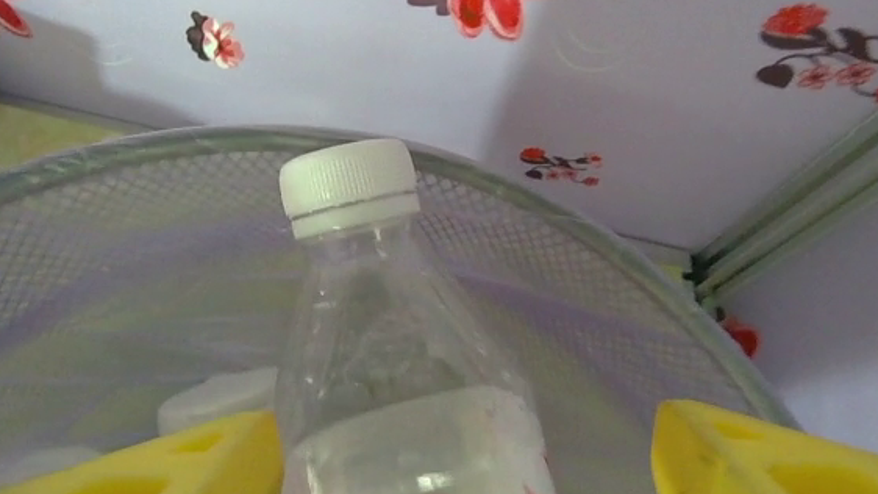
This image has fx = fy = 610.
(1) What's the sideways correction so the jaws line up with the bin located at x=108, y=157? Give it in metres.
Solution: Left 0.088 metres
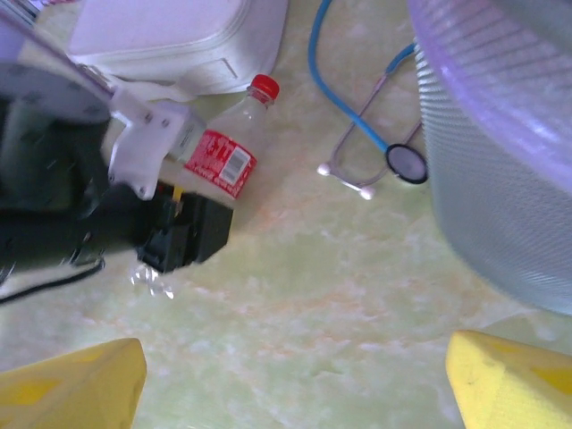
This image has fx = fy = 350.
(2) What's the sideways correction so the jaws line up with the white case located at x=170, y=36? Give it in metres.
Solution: Left 0.129 metres
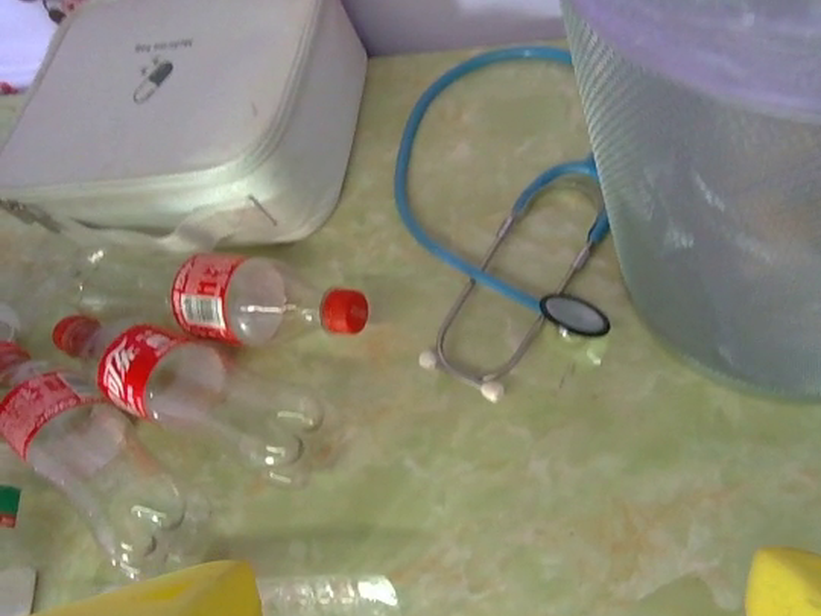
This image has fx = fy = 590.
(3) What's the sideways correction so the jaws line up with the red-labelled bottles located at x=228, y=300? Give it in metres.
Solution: Left 0.172 metres
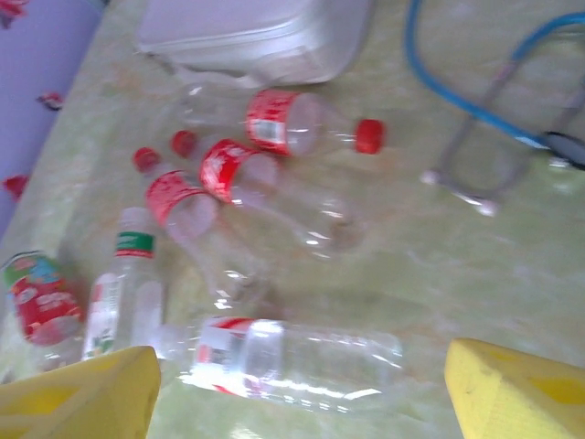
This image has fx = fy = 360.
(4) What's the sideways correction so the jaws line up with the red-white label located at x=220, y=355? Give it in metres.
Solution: Left 0.061 metres
